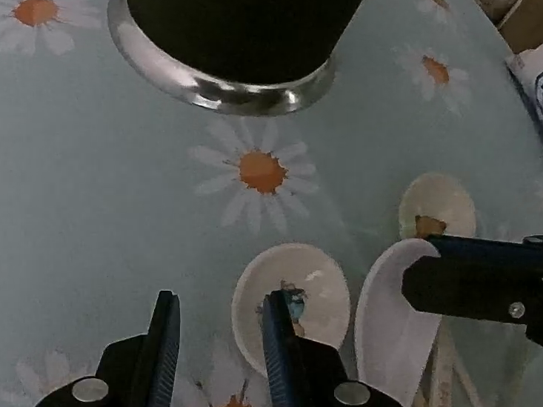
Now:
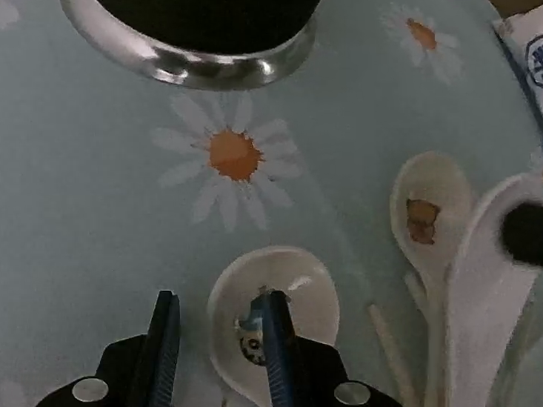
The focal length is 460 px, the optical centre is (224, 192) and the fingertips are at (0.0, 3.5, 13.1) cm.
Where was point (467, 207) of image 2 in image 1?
[471, 224]
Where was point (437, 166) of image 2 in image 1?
[442, 186]
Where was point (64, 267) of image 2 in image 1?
[111, 256]
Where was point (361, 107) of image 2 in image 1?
[376, 134]
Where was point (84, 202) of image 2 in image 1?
[130, 203]
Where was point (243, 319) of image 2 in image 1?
[265, 308]
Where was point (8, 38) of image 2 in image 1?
[64, 63]
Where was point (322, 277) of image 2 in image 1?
[335, 273]
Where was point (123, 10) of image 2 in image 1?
[167, 41]
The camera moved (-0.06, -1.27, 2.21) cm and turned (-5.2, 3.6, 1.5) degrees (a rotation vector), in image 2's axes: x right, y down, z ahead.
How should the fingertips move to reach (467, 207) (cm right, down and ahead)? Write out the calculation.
Match in image 1: (471, 224)
Lens distortion: too large to triangulate
Depth by eye ≈ 17.1 cm
Right of the camera ≈ 10.1 cm
Down from the camera ≈ 0.6 cm
From the fingertips = (right, down, depth) - fingertips = (10.1, 0.6, 17.1) - (0.0, 3.5, 13.1) = (10.1, -2.9, 4.0) cm
If I closed now, would that point be between the fingertips? no
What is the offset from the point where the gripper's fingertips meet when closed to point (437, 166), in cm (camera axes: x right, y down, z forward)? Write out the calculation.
Match in image 1: (442, 186)
Lens distortion: too large to triangulate
Depth by eye ≈ 16.8 cm
Right of the camera ≈ 8.4 cm
Down from the camera ≈ -1.0 cm
From the fingertips = (right, down, depth) - fingertips = (8.4, -1.0, 16.8) - (0.0, 3.5, 13.1) = (8.4, -4.5, 3.7) cm
If I closed now, would that point be between the fingertips? no
